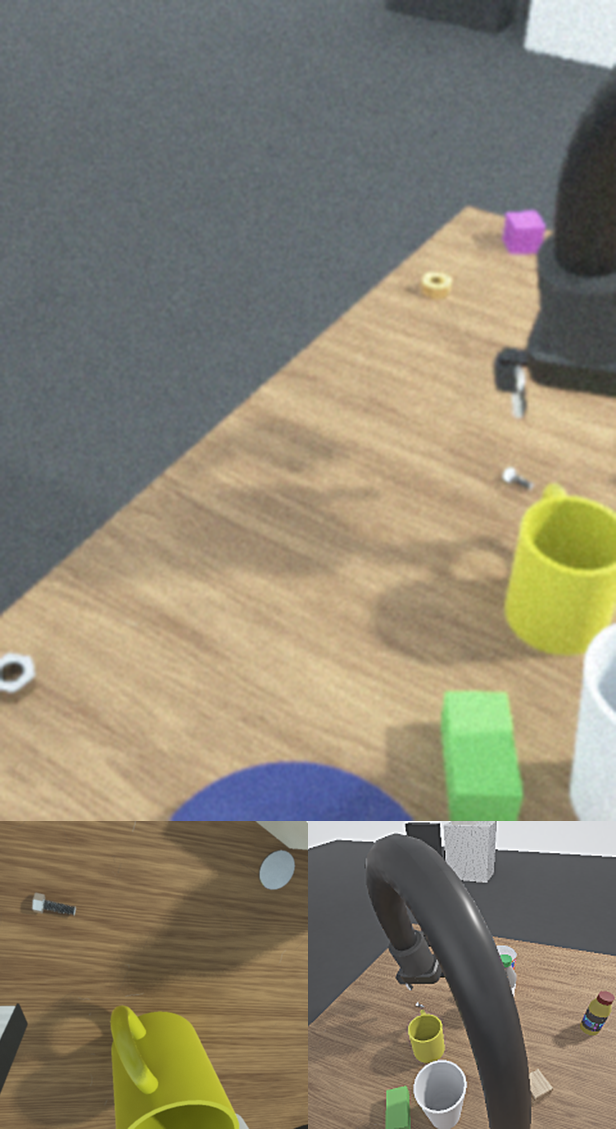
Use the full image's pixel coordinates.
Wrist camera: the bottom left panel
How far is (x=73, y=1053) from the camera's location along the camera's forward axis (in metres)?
0.210

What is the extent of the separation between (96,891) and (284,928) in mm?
129

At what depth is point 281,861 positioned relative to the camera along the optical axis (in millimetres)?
169

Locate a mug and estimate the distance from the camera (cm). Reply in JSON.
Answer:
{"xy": [171, 1071], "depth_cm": 15.5}

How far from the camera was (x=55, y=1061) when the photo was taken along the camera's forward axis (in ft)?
0.691

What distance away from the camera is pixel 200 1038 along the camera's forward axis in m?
0.226

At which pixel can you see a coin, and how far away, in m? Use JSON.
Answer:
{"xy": [276, 870], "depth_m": 0.171}

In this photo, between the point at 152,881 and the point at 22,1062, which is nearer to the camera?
the point at 152,881

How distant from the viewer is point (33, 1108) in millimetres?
229

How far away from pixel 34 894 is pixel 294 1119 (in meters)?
0.334

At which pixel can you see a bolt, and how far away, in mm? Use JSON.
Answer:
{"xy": [50, 905], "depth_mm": 153}

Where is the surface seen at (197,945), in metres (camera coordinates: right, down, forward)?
(0.029, -0.020, 0.187)

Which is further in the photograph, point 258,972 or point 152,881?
point 258,972

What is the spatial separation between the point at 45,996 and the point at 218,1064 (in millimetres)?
156

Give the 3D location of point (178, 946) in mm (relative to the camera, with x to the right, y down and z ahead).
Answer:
(16, -19, 185)

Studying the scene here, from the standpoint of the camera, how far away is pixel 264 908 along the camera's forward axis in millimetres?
183

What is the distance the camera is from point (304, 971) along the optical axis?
0.699 ft

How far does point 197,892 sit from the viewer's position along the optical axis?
0.559 ft

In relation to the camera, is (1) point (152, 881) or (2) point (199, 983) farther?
(2) point (199, 983)

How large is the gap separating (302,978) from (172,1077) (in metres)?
0.134
